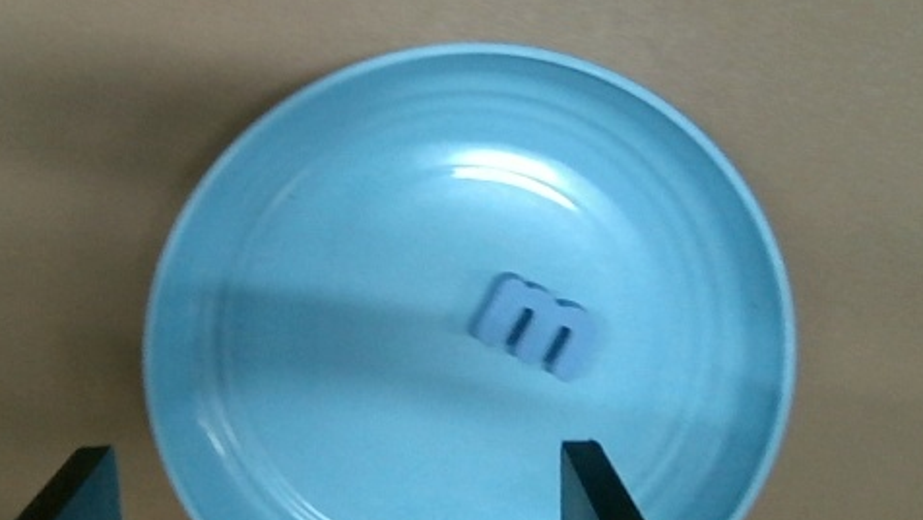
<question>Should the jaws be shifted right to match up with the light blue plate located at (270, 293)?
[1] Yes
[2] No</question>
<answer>2</answer>
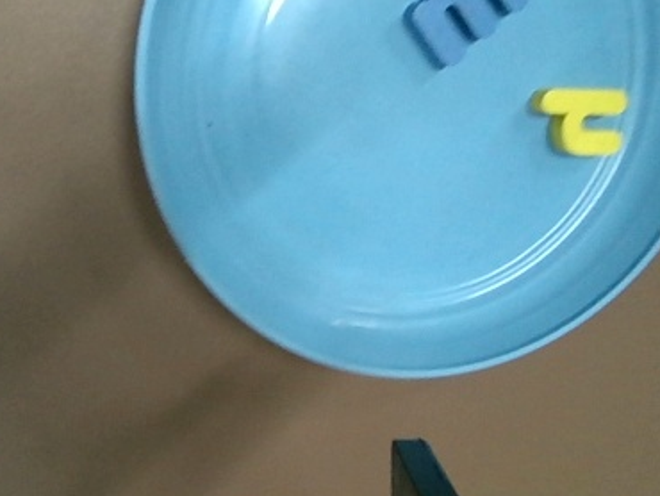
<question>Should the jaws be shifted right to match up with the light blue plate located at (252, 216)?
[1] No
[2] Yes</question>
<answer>2</answer>
